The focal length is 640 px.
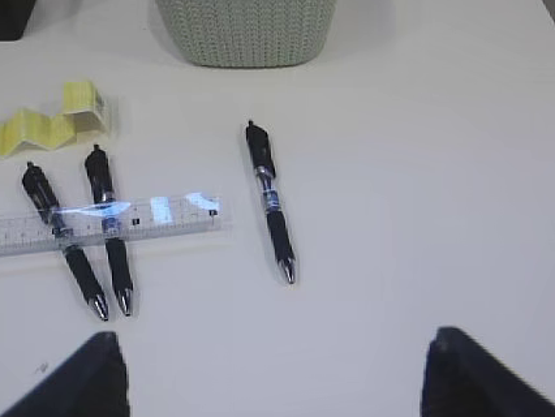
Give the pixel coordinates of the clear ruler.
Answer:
(94, 226)

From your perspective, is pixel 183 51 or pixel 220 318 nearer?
pixel 220 318

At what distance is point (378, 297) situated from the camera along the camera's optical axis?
1.269 feet

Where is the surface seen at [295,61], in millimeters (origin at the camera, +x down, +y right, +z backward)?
(-120, 14, -526)

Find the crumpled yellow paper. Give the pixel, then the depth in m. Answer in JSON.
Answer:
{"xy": [34, 124], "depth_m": 0.476}

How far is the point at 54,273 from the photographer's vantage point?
1.321ft

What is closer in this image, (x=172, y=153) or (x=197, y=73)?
(x=172, y=153)

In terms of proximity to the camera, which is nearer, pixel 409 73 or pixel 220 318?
pixel 220 318

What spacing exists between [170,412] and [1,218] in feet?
0.60

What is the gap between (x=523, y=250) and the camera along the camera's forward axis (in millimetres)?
407

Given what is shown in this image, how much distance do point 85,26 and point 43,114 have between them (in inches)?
4.49

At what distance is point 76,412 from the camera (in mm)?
91

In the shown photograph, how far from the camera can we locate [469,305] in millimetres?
382

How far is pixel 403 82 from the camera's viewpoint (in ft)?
1.69

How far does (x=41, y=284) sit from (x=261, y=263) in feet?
0.45

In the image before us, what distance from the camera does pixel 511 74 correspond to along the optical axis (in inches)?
20.31

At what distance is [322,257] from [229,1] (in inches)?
7.87

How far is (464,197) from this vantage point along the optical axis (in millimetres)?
436

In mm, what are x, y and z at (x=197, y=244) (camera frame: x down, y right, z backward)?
(23, -52, -415)
